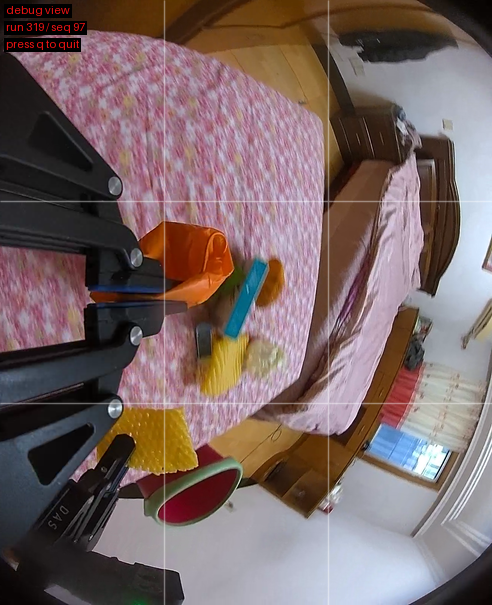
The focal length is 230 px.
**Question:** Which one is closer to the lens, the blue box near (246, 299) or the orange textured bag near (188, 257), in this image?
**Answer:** orange textured bag

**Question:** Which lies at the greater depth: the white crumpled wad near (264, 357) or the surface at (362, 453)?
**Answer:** surface at (362, 453)

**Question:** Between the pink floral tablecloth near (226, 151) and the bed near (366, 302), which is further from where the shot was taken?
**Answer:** bed

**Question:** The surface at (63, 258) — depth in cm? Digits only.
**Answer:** 15

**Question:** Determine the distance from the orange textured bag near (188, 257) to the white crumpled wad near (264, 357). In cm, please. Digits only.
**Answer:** 23

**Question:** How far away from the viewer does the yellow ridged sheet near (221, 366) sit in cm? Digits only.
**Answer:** 26

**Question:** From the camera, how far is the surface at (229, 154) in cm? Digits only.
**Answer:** 23

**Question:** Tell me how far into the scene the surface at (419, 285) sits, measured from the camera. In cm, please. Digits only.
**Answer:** 229

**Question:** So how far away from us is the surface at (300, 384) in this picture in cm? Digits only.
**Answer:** 83

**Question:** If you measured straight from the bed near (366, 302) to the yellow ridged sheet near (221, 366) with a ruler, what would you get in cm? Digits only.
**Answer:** 93

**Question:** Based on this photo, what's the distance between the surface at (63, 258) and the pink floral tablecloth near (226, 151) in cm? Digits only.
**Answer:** 20

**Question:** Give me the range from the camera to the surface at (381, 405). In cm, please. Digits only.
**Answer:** 244

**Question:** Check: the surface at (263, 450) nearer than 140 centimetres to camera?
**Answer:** no

